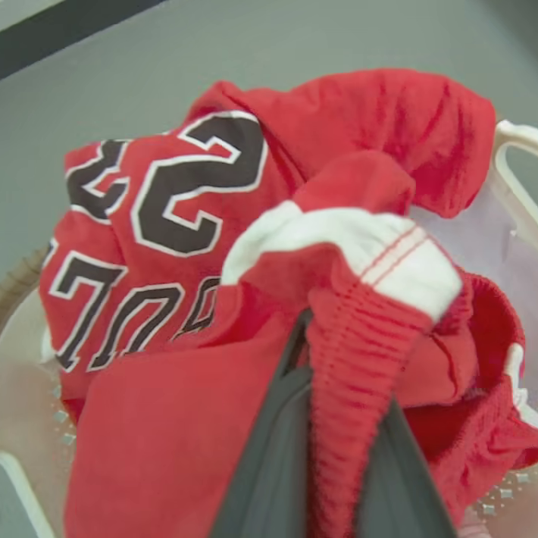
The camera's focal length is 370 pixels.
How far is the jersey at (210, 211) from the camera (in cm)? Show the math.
Actual size ≈ 21.5 cm
Endpoints: (43, 303), (451, 80)
Apparent size = √((451 − 43)² + (303 − 80)²) = 465 px
Distance = focal length × actual size / apparent size = 370 × 21.5 / 465 = 17.1 cm
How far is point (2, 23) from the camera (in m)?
0.310
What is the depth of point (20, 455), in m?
0.164
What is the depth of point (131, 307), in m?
0.172
